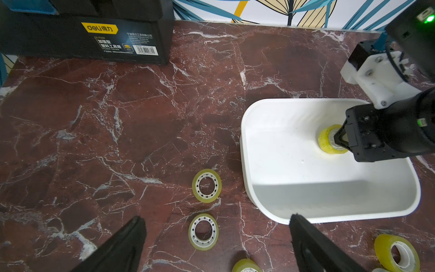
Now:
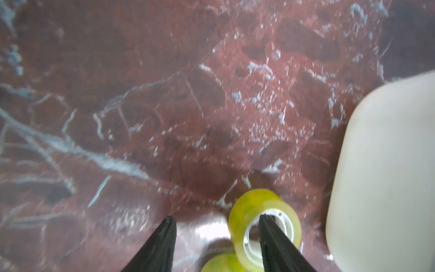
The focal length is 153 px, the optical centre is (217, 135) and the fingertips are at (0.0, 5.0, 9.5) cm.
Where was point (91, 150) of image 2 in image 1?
[140, 176]
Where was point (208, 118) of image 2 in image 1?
[182, 154]
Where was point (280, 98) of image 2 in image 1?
[210, 140]
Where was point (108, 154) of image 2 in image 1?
[146, 176]
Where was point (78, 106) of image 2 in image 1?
[136, 161]
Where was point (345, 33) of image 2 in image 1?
[230, 111]
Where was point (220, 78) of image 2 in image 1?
[184, 139]
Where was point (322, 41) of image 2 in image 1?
[221, 116]
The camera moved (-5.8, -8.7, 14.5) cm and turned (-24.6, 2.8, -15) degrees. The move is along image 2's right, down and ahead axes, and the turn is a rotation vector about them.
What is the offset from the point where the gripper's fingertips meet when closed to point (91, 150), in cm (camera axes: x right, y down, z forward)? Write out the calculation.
Same point in image 1: (140, 176)
Lens distortion: small, but non-square pixels can throw off triangulation
Depth ≈ 9.3 cm
Right of the camera = (x - centre x) · depth / focal length = (91 - 217) · 9.3 / 153 = -7.7 cm
Down from the camera = (y - centre y) · depth / focal length = (150 - 135) · 9.3 / 153 = 0.9 cm
From the fingertips = (right, down, depth) - fingertips = (-7.7, 0.9, 9.3) - (0.0, 5.0, 9.5) = (-7.7, -4.1, -0.2) cm
If I closed now, would that point be between the fingertips? no
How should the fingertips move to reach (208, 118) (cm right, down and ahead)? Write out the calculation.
Same point in image 1: (182, 154)
Lens distortion: small, but non-square pixels can throw off triangulation
Depth ≈ 10.3 cm
Right of the camera = (x - centre x) · depth / focal length = (208 - 217) · 10.3 / 153 = -0.6 cm
Down from the camera = (y - centre y) · depth / focal length = (118 - 135) · 10.3 / 153 = -1.1 cm
From the fingertips = (right, down, depth) - fingertips = (-0.6, -1.1, 10.3) - (0.0, 5.0, 9.5) = (-0.6, -6.1, 0.8) cm
If I closed now, would that point be between the fingertips? no
